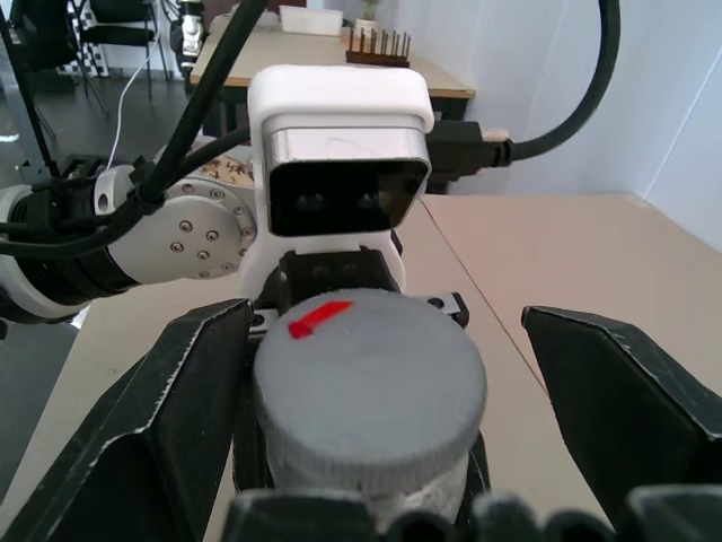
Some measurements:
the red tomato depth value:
Not found
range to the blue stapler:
Not in frame
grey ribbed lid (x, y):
(370, 377)
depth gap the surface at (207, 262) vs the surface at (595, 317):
143 mm
